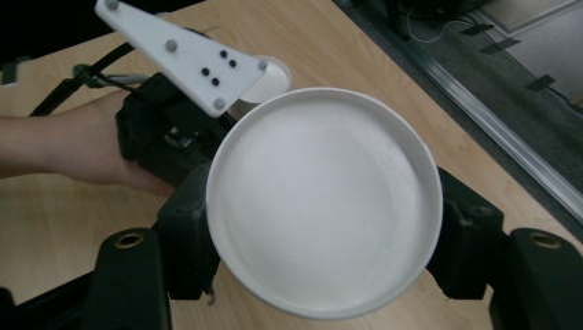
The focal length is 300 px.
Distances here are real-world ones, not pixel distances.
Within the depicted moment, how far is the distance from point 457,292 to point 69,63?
0.581m

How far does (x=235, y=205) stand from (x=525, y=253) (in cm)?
6.5

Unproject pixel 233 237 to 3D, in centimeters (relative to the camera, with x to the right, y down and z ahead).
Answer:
(-1.4, 1.8, 7.5)

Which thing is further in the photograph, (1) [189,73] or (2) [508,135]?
(2) [508,135]

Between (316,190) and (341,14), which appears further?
(341,14)

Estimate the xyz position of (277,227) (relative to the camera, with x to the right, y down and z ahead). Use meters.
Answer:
(-0.003, 0.016, 0.076)

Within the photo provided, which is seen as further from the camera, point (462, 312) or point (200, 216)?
point (462, 312)

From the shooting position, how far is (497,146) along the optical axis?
4.034 ft

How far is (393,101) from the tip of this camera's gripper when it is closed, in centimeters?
37.0

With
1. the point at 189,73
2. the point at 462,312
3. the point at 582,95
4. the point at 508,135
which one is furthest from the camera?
the point at 582,95

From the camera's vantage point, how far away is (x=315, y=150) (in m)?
0.079

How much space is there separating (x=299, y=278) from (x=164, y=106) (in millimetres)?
154

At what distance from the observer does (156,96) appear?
18.8 cm

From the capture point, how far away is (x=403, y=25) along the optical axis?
1464mm

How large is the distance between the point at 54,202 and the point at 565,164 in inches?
64.29

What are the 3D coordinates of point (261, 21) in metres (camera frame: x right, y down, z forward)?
(-0.049, -0.250, 0.515)

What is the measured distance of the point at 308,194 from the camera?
0.254 ft

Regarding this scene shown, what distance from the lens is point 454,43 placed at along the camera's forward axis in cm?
150.8

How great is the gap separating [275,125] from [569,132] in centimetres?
169.6

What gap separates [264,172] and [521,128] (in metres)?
1.572

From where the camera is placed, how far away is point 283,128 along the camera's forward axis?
8.0 centimetres

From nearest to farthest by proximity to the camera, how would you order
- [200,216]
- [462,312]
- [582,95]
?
1. [200,216]
2. [462,312]
3. [582,95]

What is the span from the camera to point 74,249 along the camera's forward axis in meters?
0.335

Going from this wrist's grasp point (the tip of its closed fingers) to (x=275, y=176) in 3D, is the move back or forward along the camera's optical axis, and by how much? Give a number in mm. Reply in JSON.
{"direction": "back", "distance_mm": 34}

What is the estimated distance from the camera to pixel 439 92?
135.3cm

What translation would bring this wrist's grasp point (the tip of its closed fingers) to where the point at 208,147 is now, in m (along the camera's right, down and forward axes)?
(-0.069, -0.021, 0.107)

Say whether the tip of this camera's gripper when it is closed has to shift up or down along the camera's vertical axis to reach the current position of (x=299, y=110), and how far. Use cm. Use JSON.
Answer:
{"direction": "up", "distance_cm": 2.3}
